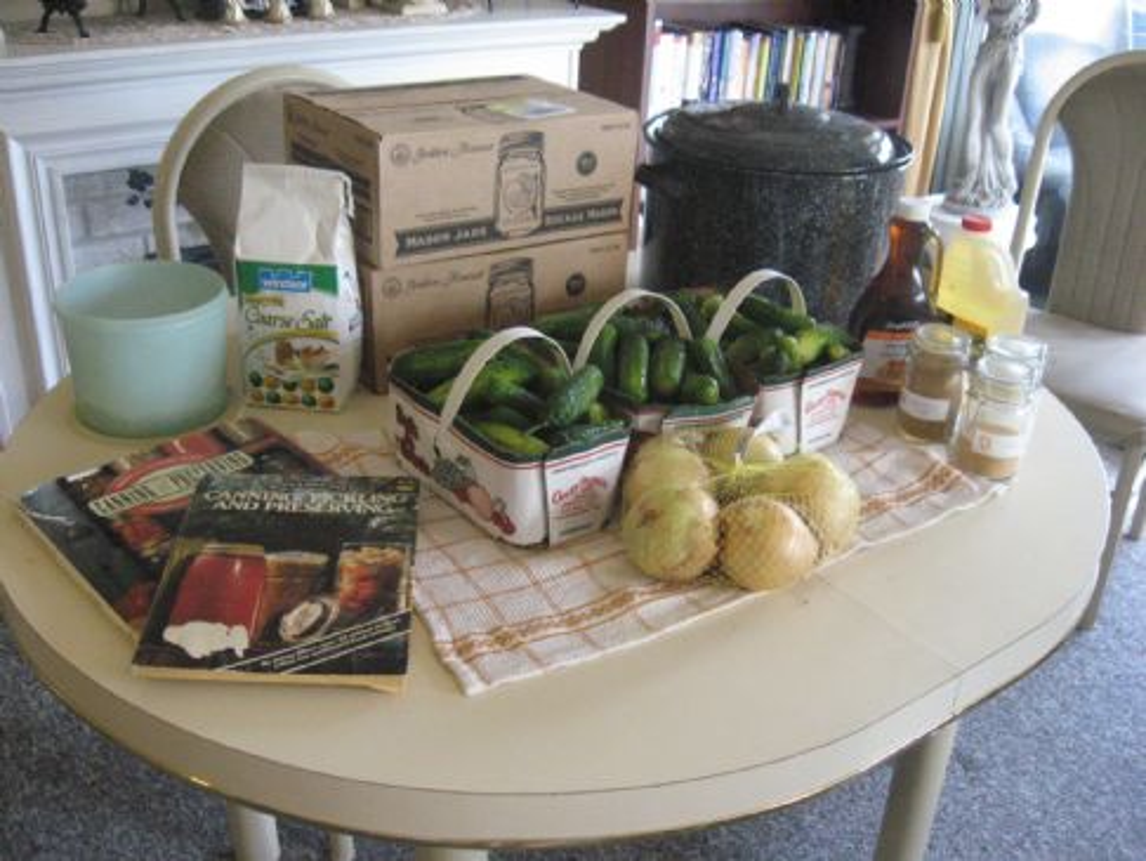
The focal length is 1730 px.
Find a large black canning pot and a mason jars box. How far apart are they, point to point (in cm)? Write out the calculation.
Large black canning pot: pixel (769, 199), depth ≈ 211.1 cm
Mason jars box: pixel (470, 166), depth ≈ 204.1 cm
Offset across the image ≈ 36.2 cm
Depth offset = 211.1 - 204.1 = 7.0 cm
Distance = sqrt(offset across the image^2 + depth offset^2) = sqrt(36.2^2 + 7.0^2) = 36.9 cm
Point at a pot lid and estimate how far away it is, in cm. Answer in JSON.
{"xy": [779, 137], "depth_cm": 216.0}
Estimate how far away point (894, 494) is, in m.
1.951
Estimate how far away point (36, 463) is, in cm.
195.1
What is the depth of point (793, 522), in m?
1.764
